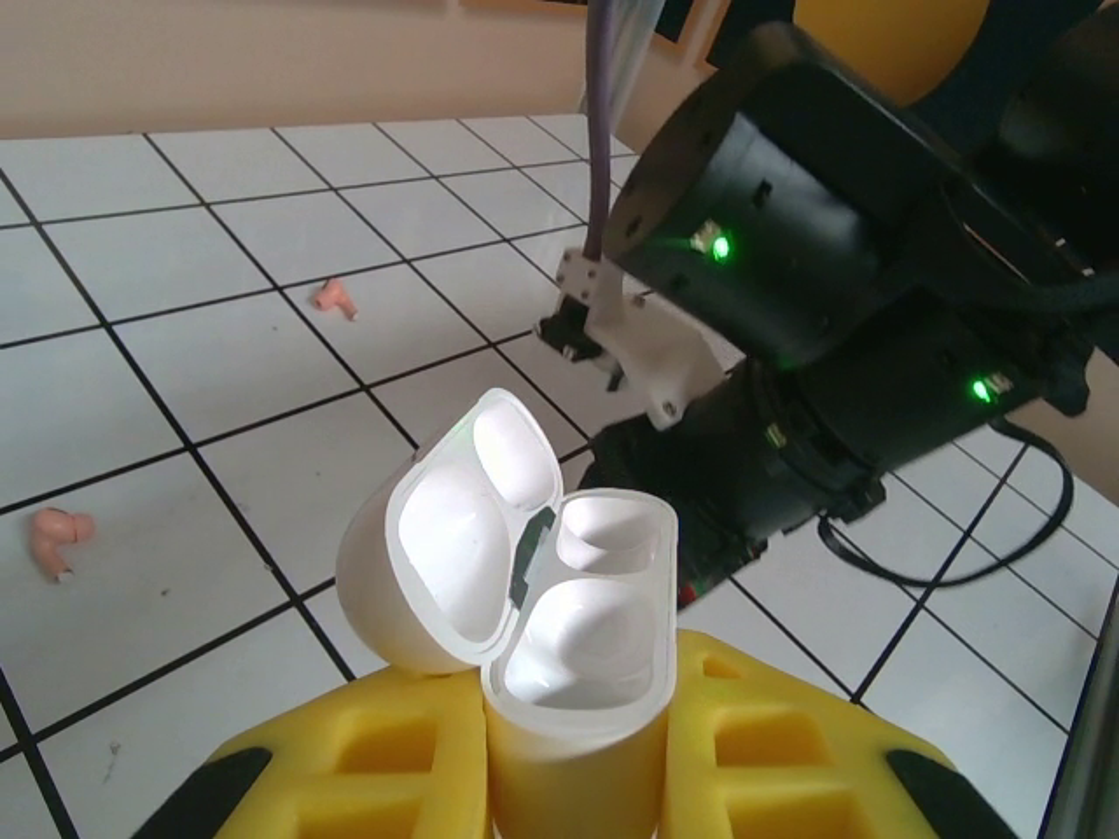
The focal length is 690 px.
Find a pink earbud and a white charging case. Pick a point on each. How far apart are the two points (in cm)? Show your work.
Pink earbud: at (56, 528), depth ~ 28.3 cm
White charging case: at (569, 630), depth ~ 8.4 cm
Difference in the image plane ~ 20.8 cm
Depth difference = 28.3 - 8.4 = 19.9 cm
Straight-line distance = sqrt(difference in the image plane**2 + depth difference**2) = sqrt(20.8**2 + 19.9**2) = 28.8 cm
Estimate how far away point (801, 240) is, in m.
0.16
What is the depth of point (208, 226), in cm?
45.9
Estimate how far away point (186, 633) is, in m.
0.28
